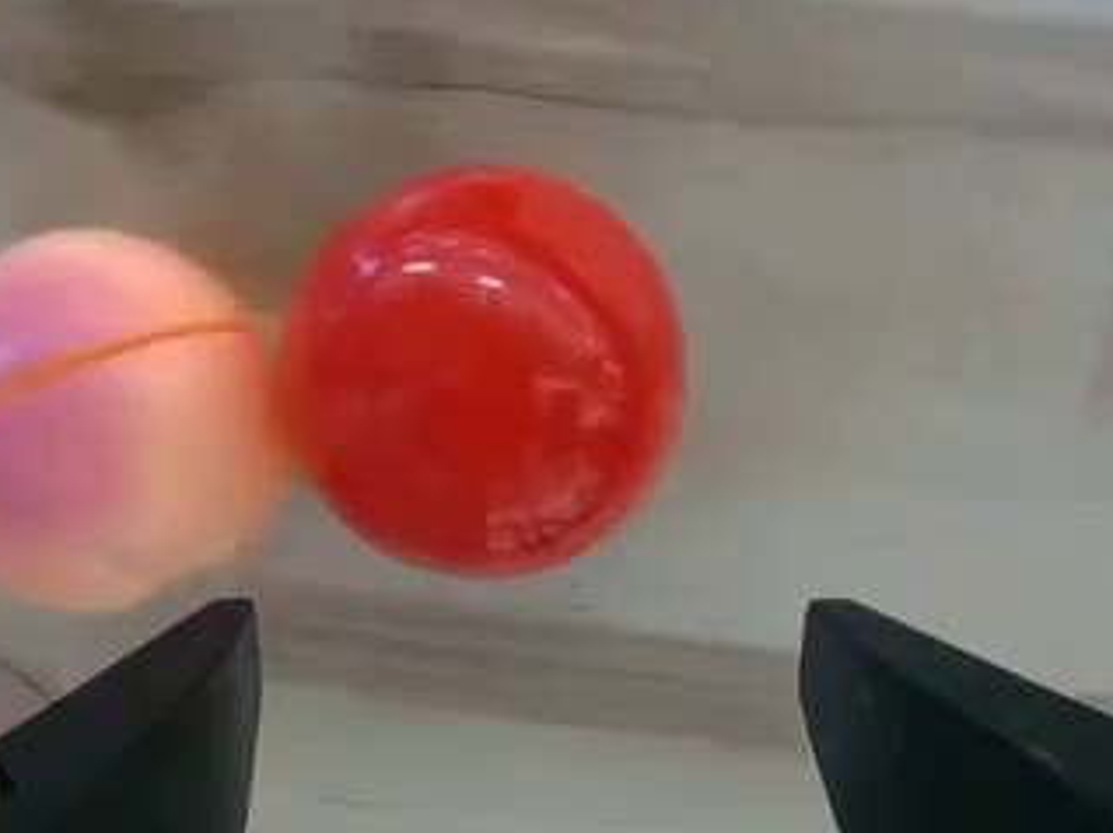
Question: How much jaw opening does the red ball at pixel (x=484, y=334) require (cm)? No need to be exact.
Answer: 5

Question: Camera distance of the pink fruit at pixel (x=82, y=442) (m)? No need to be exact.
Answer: 0.14

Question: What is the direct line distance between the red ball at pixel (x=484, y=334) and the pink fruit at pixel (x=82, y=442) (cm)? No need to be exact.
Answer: 5

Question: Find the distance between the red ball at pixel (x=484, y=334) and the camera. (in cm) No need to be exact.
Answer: 14

